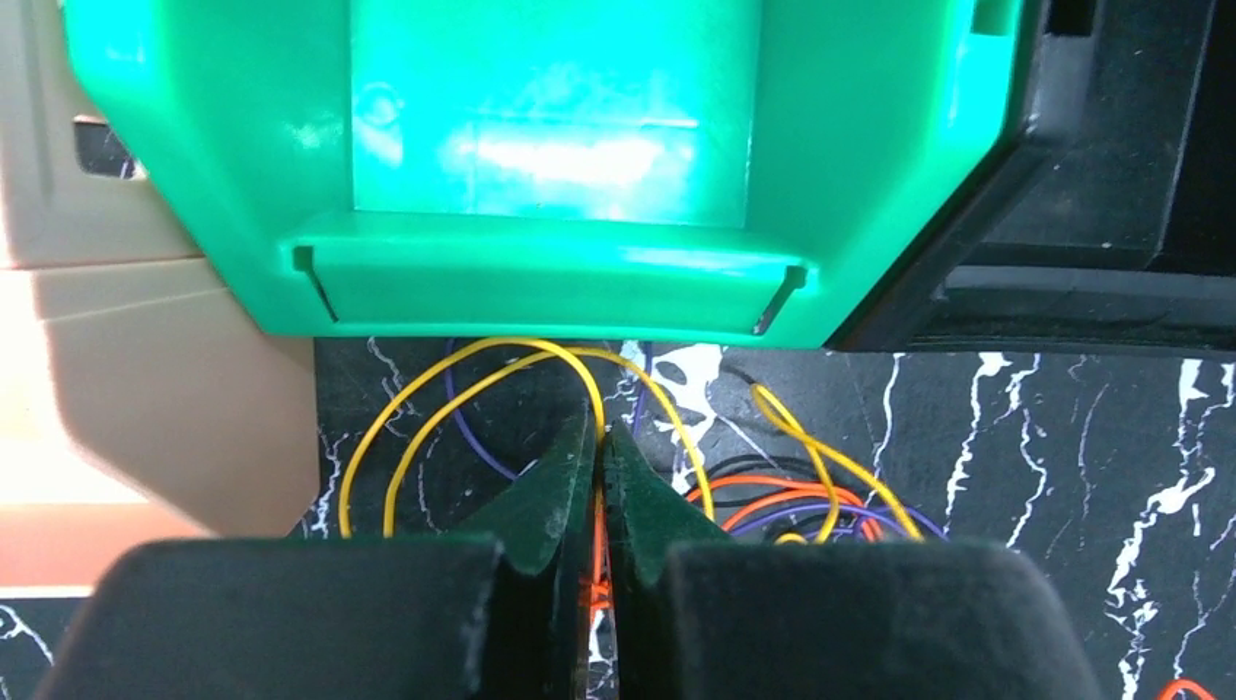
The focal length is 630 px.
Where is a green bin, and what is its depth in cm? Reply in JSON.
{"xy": [569, 168], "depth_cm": 15.6}
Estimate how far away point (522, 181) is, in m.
0.155
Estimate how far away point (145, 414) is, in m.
0.091
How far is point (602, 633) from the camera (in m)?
0.185
